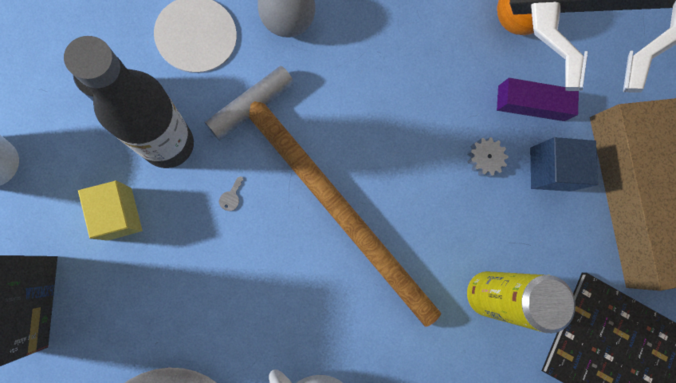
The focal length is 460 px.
how far between the coaster located at 195,35 and the gear located at 487,157
A rough figure will do.
Best guess: 38 cm.
For this image, determine the depth of the gear located at 487,157. A rough figure will do.
The gear located at 487,157 sits about 57 cm away.
What's the depth to the key located at 230,196? A rough figure will do.
About 53 cm.
